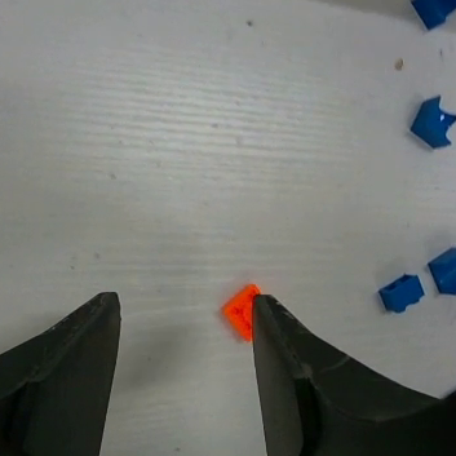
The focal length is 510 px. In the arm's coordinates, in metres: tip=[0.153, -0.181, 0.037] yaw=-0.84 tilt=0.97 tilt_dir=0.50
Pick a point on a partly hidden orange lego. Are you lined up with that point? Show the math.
Partly hidden orange lego: at (237, 310)
Where the gripper would land if lowered straight down: (164, 298)
Gap right in the image ≈ 0.027 m
Gap up in the image ≈ -0.006 m
Image right, in the arm's axes = (cos(yaw), sin(yaw)) = (cos(-0.84), sin(-0.84)) = (0.667, -0.745)
Image up, in the arm's axes = (-sin(yaw), cos(yaw)) = (0.745, 0.667)
Move = gap right × image right + gap up × image up = 0.027 × (0.667, -0.745) + (-0.006) × (0.745, 0.667) = (0.014, -0.024) m
Goal = tip + move = (0.153, -0.181) + (0.014, -0.024) = (0.167, -0.205) m
Length of the move = √(0.014² + (-0.024)²) = 0.028 m
Lined up (within 0.02 m)? 0.028 ≥ 0.02, so no
